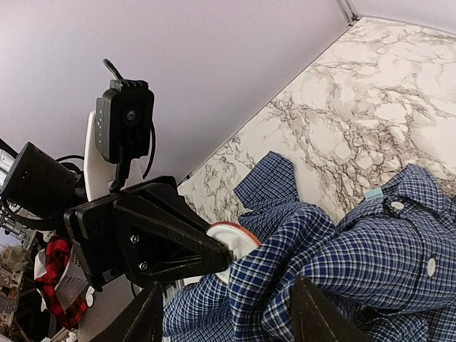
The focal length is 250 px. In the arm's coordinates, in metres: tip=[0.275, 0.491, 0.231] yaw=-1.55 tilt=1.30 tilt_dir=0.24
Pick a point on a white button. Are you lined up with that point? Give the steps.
White button: pixel (397, 206)
Where the gripper would land if lowered straight down: (257, 303)
Error right in the picture ≈ 0.097 m
Error up in the picture ≈ 0.088 m
Picture right, in the arm's axes = (cos(yaw), sin(yaw)) = (cos(-1.55), sin(-1.55)) = (0.021, -1.000)
Picture up, in the arm's axes = (-sin(yaw), cos(yaw)) = (1.000, 0.021)
Move = error right * picture right + error up * picture up = 0.097 * (0.021, -1.000) + 0.088 * (1.000, 0.021) = (0.090, -0.095) m
Target = tip + move = (0.275, 0.491) + (0.090, -0.095) = (0.365, 0.396) m
Length of the move = sqrt(0.090^2 + (-0.095)^2) = 0.131 m
Lined up (within 0.02 m)? 0.131 >= 0.02, so no
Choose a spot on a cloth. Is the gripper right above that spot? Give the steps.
Cloth: pixel (368, 261)
Where the gripper would land if lowered straight down: (257, 303)
Error right in the picture ≈ 0.054 m
Error up in the picture ≈ 0.014 m
Picture right, in the arm's axes = (cos(yaw), sin(yaw)) = (cos(-1.55), sin(-1.55)) = (0.021, -1.000)
Picture up, in the arm's axes = (-sin(yaw), cos(yaw)) = (1.000, 0.021)
Move = error right * picture right + error up * picture up = 0.054 * (0.021, -1.000) + 0.014 * (1.000, 0.021) = (0.015, -0.054) m
Target = tip + move = (0.275, 0.491) + (0.015, -0.054) = (0.290, 0.437) m
Length of the move = sqrt(0.015^2 + (-0.054)^2) = 0.056 m
Lined up (within 0.02 m)? 0.056 >= 0.02, so no
